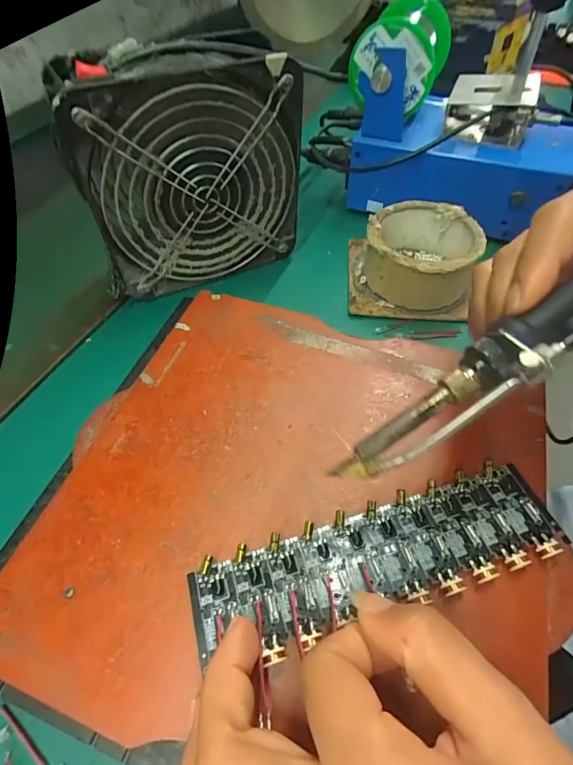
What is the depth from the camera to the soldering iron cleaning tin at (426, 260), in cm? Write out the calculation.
Edge pixels: (349, 248), (486, 248)
Real span parallel to the image plane ≈ 11.2 cm
Span in pixels = 486 − 349 = 137 px
Focal length ≈ 400 px
Depth = focal length × real span / span in pixels = 400 × 11.2 / 137 = 32.7 cm
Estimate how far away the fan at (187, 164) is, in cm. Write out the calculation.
Edge pixels: (172, 39), (172, 292)
Real span parallel to the image plane ≈ 18.3 cm
Span in pixels = 292 − 39 = 253 px
Depth = focal length × real span / span in pixels = 400 × 18.3 / 253 = 28.9 cm
